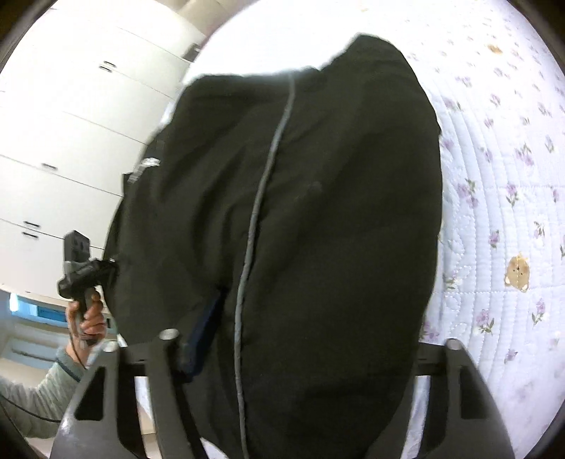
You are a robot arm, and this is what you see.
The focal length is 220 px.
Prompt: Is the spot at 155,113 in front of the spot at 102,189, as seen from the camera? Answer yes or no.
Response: No

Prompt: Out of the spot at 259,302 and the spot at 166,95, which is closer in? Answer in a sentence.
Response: Looking at the spot at 259,302 and the spot at 166,95, the camera sits closer to the spot at 259,302.

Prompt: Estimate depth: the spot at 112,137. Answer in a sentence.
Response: The scene depth at the spot at 112,137 is 94.1 cm.

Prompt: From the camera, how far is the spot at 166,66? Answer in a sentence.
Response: From the viewpoint of this photo, the spot at 166,66 is 112.6 cm away.

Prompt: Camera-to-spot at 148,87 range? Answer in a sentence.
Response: The distance from the camera to the spot at 148,87 comes out to 106.1 cm.

